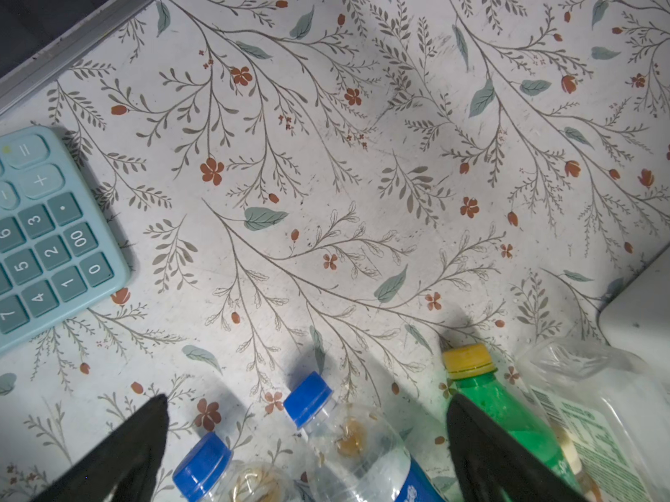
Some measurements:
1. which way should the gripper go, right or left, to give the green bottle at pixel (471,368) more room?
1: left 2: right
1
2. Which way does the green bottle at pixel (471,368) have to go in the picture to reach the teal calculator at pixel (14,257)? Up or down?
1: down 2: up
2
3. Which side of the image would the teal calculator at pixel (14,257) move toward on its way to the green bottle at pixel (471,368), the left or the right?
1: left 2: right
2
